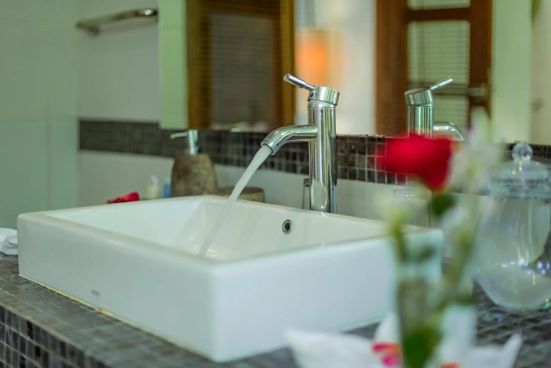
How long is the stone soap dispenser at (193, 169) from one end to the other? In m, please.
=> 0.16
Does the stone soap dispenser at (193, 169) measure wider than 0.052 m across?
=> yes
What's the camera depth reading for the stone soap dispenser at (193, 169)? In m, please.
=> 2.50
